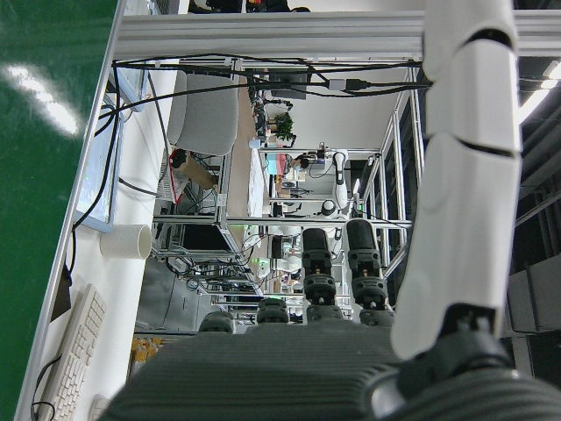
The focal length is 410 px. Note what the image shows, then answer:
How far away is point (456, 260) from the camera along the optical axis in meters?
0.087

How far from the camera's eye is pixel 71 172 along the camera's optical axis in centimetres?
35.1

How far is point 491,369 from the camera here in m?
0.077

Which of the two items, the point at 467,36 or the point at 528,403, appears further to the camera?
the point at 467,36

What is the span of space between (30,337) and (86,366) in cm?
65.1

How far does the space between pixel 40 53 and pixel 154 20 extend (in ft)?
1.024

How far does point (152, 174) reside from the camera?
1260mm

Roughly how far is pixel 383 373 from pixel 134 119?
116.3 centimetres

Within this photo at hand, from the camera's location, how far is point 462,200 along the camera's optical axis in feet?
0.317

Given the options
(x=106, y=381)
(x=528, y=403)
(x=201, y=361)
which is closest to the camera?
(x=528, y=403)

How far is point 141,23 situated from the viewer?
58.4 cm

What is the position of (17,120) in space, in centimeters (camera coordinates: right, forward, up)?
(-18.7, 28.6, 6.5)

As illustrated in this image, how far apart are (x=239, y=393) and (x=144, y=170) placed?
3.831 ft

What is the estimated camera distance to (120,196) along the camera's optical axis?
105.5cm

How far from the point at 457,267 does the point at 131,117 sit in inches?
45.37

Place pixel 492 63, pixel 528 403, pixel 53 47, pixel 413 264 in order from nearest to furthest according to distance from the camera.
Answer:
pixel 528 403 → pixel 413 264 → pixel 492 63 → pixel 53 47

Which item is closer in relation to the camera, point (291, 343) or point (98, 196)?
point (291, 343)

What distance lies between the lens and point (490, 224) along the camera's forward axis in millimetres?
93

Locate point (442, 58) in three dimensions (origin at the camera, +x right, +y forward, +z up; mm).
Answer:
(54, 136, 52)

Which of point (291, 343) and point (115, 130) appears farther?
point (115, 130)

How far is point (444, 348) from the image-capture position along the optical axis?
84 millimetres

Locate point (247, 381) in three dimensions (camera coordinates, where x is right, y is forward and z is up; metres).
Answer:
(-0.010, 0.115, -0.048)

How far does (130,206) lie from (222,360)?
1057mm
